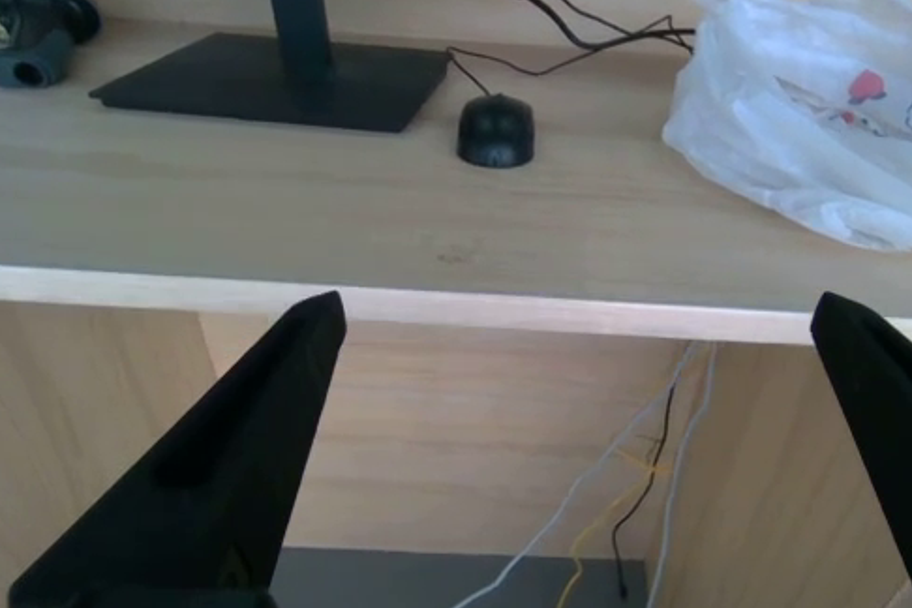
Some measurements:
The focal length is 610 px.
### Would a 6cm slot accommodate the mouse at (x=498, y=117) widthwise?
Yes.

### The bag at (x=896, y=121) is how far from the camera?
46.4cm.

